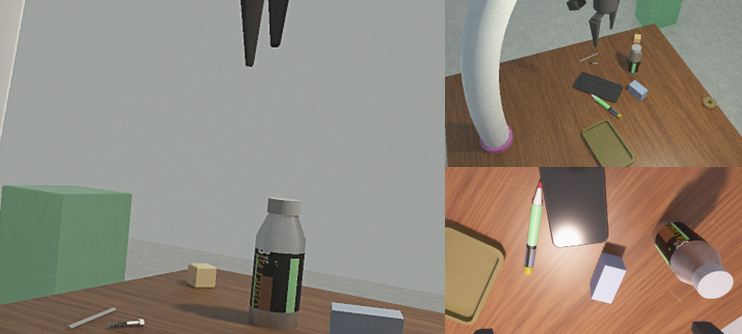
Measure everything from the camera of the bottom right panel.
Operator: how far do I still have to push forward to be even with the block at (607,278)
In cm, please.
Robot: The block at (607,278) is 18.8 centimeters ahead.
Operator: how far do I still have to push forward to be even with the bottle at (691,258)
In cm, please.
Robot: The bottle at (691,258) is 13.0 centimeters ahead.
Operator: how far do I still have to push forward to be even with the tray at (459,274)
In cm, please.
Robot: The tray at (459,274) is 22.9 centimeters ahead.
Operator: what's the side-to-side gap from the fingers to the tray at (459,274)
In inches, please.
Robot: 6.3 inches left, approximately.
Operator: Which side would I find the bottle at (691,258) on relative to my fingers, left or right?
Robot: It's right for the bottle at (691,258).
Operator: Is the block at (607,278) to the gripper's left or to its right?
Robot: Right, judging by the image.
